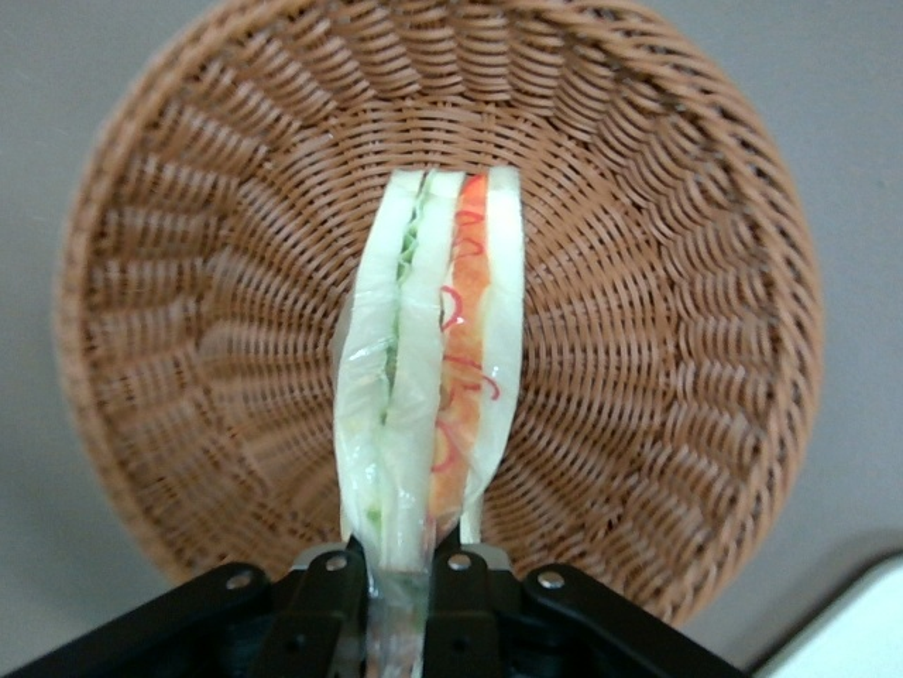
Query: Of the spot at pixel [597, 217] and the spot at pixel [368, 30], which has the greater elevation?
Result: The spot at pixel [368, 30].
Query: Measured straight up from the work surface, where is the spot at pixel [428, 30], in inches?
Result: 1.7 in.
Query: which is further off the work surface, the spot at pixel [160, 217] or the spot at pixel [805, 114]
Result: The spot at pixel [160, 217].
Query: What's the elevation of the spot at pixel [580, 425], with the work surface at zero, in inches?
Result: 0.6 in.
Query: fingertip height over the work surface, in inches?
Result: 4.2 in.
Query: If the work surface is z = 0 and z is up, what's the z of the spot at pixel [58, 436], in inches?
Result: 0.0 in.
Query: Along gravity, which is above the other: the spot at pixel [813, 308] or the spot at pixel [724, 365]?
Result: The spot at pixel [813, 308].
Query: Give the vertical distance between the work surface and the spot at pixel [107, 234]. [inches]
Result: 2.0 in.
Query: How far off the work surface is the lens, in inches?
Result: 10.1 in.
